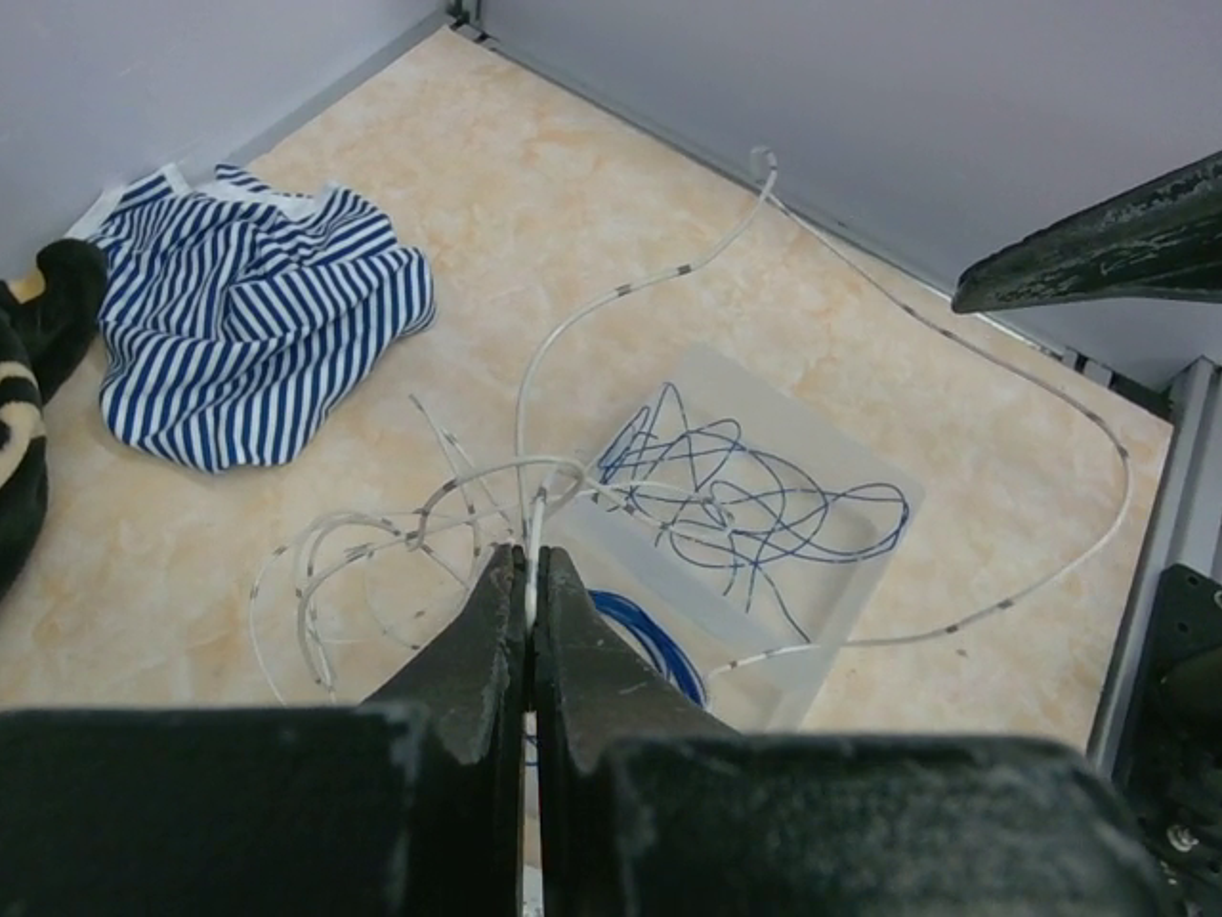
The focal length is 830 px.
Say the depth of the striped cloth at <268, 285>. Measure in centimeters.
Somewhere near 51.9 cm.
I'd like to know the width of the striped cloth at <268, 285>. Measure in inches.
8.1 in
